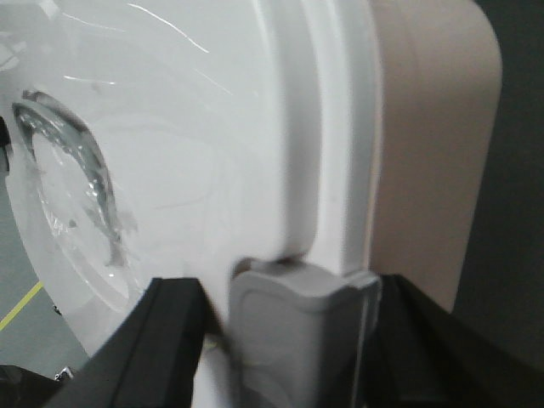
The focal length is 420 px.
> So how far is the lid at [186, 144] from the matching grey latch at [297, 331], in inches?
2.1
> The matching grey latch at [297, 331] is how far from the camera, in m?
0.084
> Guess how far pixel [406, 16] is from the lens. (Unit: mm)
82
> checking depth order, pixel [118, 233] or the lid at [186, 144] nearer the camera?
lid at [186, 144]
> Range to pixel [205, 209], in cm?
10.9
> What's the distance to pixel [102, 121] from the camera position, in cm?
14.7
